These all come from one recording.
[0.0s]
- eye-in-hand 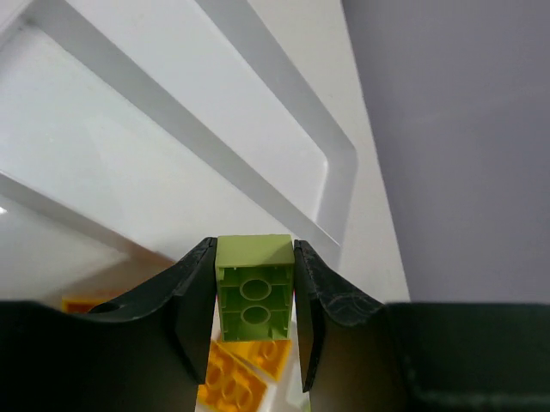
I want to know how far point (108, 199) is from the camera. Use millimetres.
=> I'd estimate 182 millimetres.
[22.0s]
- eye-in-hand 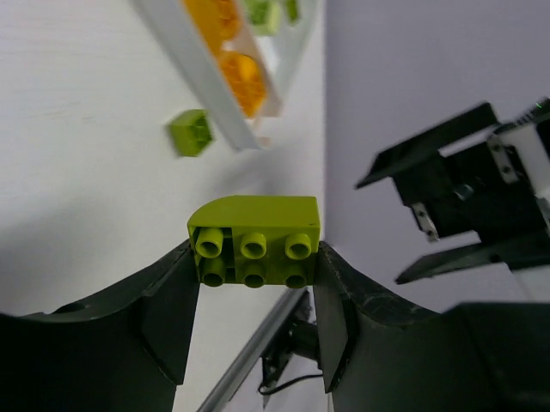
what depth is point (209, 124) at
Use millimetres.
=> I'd estimate 313 millimetres.
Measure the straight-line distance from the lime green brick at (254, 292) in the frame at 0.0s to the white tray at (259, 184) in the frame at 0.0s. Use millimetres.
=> It's about 124 millimetres.
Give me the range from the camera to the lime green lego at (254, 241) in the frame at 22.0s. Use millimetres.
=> 117 millimetres from the camera.
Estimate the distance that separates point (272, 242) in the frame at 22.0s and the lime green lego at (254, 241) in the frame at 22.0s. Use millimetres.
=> Best guess: 9 millimetres.
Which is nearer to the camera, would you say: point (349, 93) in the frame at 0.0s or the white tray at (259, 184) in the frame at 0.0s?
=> The white tray at (259, 184) in the frame at 0.0s, I think.
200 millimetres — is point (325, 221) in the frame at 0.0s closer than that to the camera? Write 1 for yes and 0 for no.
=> 0
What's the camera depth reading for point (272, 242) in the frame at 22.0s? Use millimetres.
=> Depth: 122 millimetres.
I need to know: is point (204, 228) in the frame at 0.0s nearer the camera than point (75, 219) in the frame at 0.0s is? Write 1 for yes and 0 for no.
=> 0
